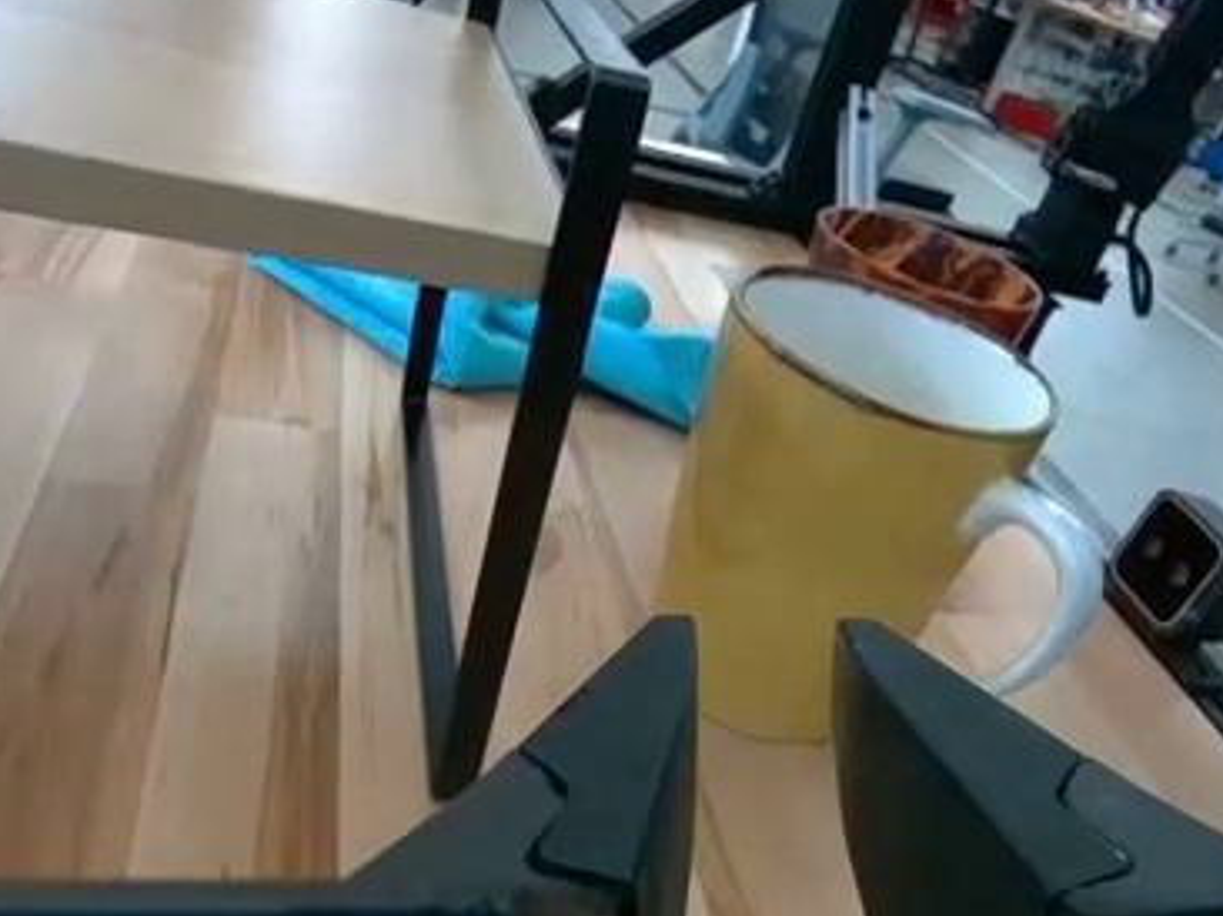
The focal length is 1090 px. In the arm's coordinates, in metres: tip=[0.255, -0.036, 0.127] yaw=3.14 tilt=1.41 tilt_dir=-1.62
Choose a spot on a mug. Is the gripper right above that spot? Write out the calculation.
Mug: at (870, 429)
Spot straight below the gripper: below the image
Error right in the image ≈ 0.047 m
Error up in the image ≈ 0.152 m
Image right, in the arm's axes = (cos(yaw), sin(yaw)) = (cos(3.14), sin(3.14)) = (-1.000, 0.002)
Image up, in the arm's axes = (-sin(yaw), cos(yaw)) = (-0.002, -1.000)
Move = error right × image right + error up × image up = 0.047 × (-1.000, 0.002) + 0.152 × (-0.002, -1.000) = (-0.047, -0.152) m
New position = tip + move = (0.255, -0.036) + (-0.047, -0.152) = (0.208, -0.188) m
Distance to move = √((-0.047)² + (-0.152)²) = 0.159 m
Lined up (within 0.02 m)? 0.159 ≥ 0.02, so no
